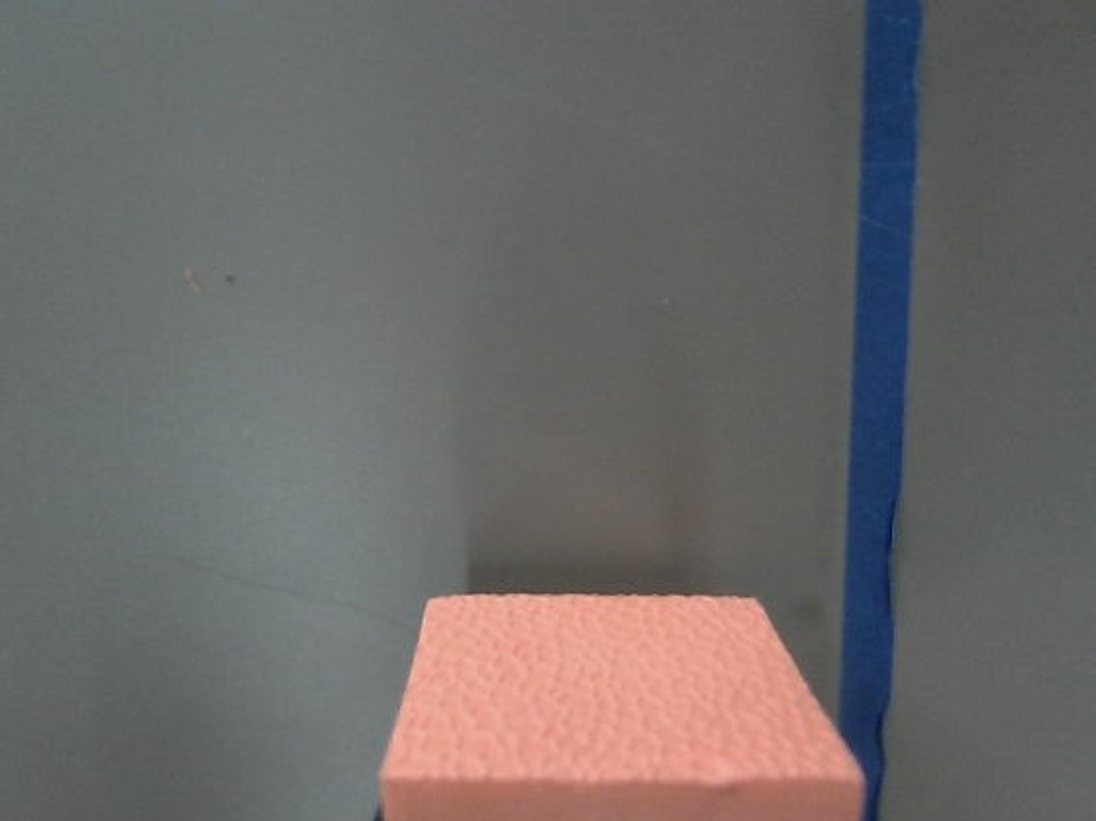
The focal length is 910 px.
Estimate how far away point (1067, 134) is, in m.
0.16
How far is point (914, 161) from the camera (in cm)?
16.3
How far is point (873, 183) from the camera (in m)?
0.16
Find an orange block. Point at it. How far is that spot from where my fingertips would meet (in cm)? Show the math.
Where the fingertips would meet: at (599, 800), depth ≈ 16.0 cm
Orange block: at (616, 769), depth ≈ 11.1 cm
Forward = object depth - fingertip depth = 11.1 - 16.0 = -4.9 cm
Right of the fingertips ≈ -0.2 cm
Down from the fingertips ≈ -2.2 cm
Total distance = sqrt(forward^2 + right^2 + down^2) = sqrt((-4.9)^2 + (-0.2)^2 + (-2.2)^2) = 5.4 cm
